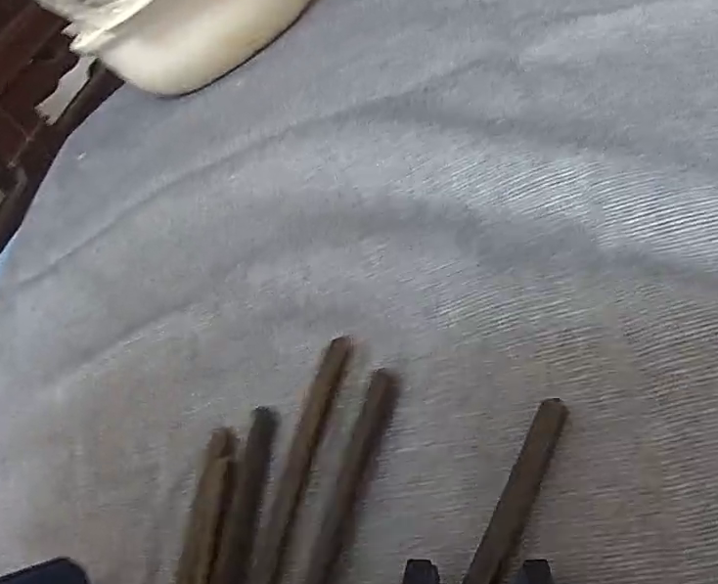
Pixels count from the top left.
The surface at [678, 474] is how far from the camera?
Somewhere near 110 millimetres.
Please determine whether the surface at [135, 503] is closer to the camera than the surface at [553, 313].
No
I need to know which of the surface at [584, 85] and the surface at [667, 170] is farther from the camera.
The surface at [584, 85] is deeper.
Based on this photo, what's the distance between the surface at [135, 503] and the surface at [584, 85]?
214 millimetres
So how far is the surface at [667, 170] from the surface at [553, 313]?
It comes to 59 millimetres.
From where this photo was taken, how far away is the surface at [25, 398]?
The camera is 280 millimetres from the surface at [25, 398].
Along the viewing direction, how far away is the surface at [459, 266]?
About 174 millimetres.
